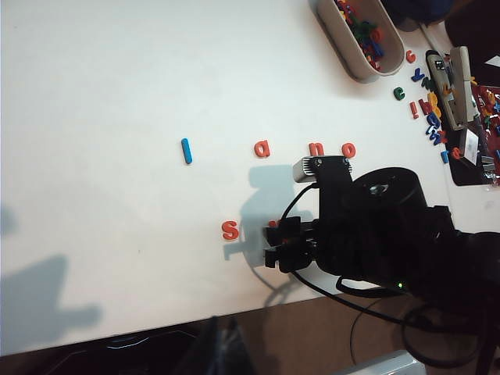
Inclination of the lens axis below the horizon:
61°
